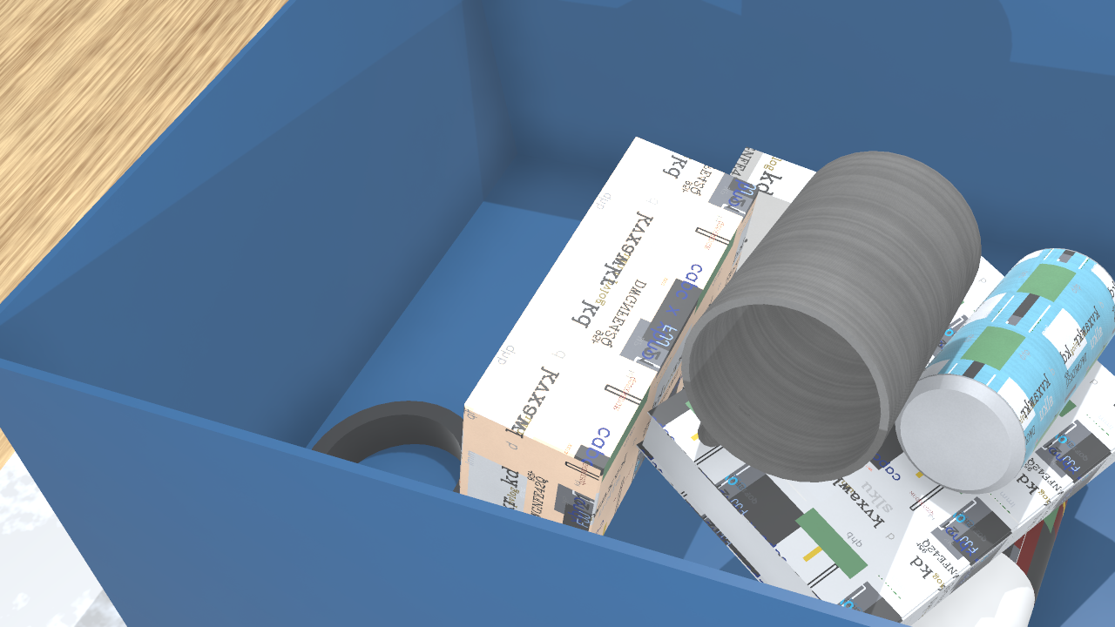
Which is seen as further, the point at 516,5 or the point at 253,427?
the point at 516,5

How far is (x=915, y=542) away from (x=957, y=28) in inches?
11.44

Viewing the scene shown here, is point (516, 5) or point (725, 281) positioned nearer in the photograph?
point (725, 281)

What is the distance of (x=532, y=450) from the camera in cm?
60.1

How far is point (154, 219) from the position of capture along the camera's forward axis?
2.261ft

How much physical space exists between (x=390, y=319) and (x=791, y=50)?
270mm

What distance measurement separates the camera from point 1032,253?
693 mm

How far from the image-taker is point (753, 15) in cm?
82.5

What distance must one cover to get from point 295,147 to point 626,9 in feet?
0.69

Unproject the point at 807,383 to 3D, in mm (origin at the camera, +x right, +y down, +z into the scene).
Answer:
(97, 27, 602)

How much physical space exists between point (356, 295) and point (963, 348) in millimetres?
360

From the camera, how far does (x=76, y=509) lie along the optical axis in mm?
662

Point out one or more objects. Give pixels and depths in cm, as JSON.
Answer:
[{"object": "mug", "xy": [854, 275], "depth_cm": 53.5}]

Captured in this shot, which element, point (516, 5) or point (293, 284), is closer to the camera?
point (293, 284)

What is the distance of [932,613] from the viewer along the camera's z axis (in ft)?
2.08

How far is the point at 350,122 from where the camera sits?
811mm

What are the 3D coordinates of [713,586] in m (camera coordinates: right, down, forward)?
(0.048, 0.084, 0.475)

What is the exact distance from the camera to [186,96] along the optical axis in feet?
7.31
